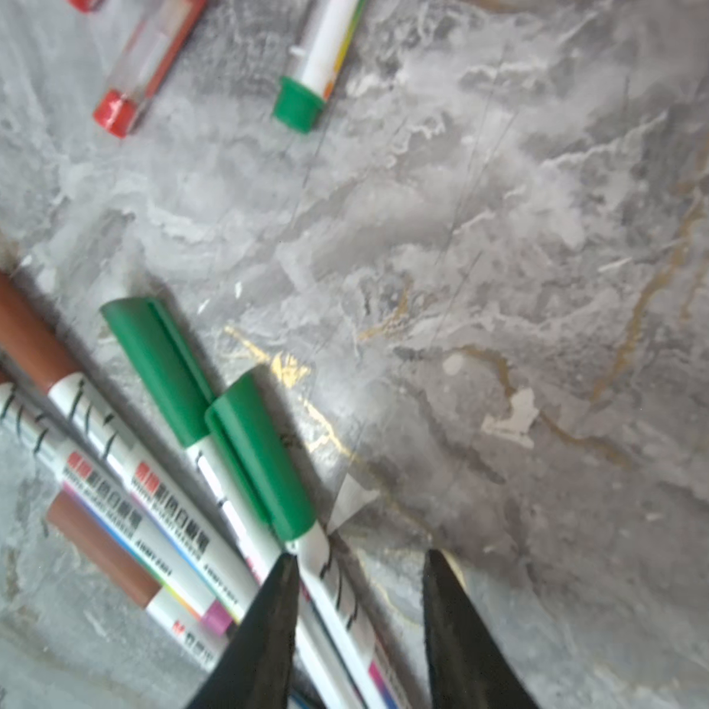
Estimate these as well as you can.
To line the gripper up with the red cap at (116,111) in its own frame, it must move 9.3 cm up.
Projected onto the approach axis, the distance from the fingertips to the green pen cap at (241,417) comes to 1.9 cm.
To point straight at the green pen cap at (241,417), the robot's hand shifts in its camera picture up.
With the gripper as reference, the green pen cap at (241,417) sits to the left.
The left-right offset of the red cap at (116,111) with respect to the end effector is 6.2 cm to the left.
